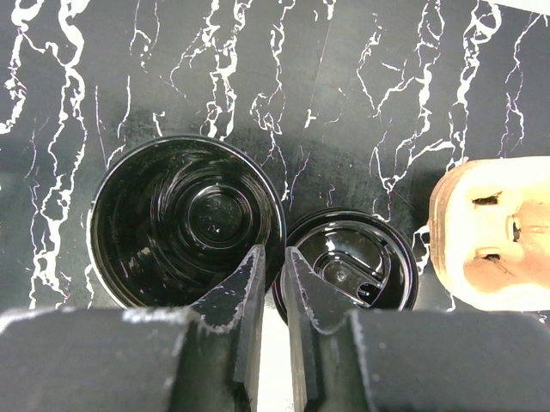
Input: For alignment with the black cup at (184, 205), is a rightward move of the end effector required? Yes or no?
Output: no
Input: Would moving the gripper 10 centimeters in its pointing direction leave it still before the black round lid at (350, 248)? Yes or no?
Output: no
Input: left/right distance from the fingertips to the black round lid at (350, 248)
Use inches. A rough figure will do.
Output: right by 2 inches
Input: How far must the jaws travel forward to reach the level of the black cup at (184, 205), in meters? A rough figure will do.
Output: 0.06 meters
